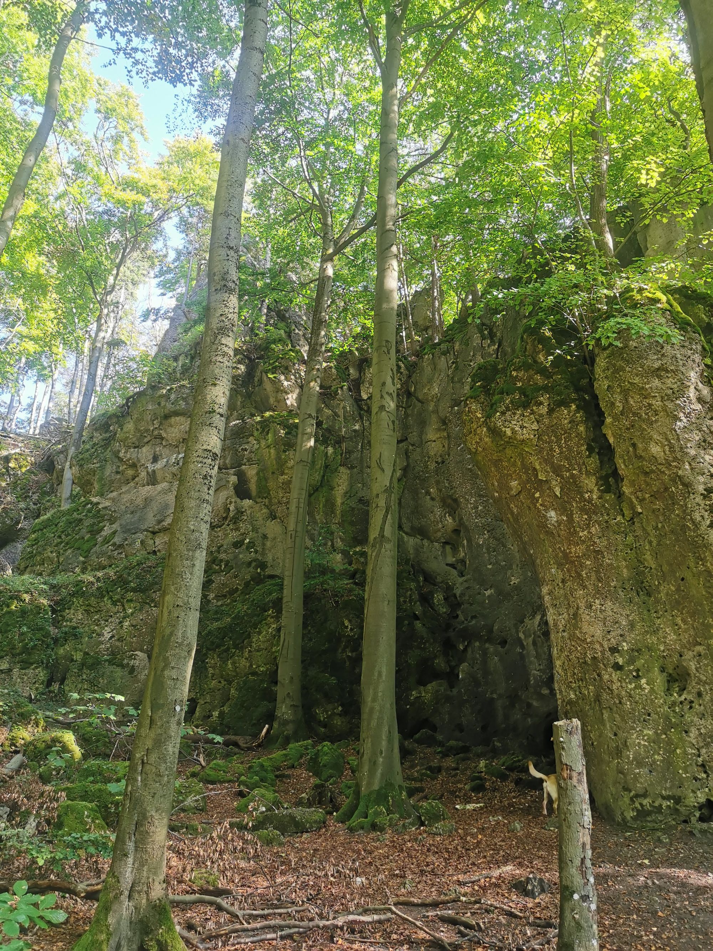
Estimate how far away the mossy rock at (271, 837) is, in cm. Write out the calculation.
Edges: (255, 837), (284, 837)
True size ≈ 32.8 cm
Size in pixels = 284 − 255 = 29 px
Focal length ≈ 540 px
Depth = focal length × true size / size in pixels = 540 × 32.8 / 29 = 610.8 cm
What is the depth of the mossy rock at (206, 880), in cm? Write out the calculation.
Edges: (189, 878), (219, 878)
True size ≈ 27.3 cm
Size in pixels = 219 − 189 = 30 px
Depth = focal length × true size / size in pixels = 540 × 27.3 / 30 = 491.4 cm
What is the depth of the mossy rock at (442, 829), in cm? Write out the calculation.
Edges: (426, 831), (455, 826)
True size ≈ 35.1 cm
Size in pixels = √((455 − 426)² + (831 − 826)²) = 29 px
Depth = focal length × true size / size in pixels = 540 × 35.1 / 29 = 653.6 cm
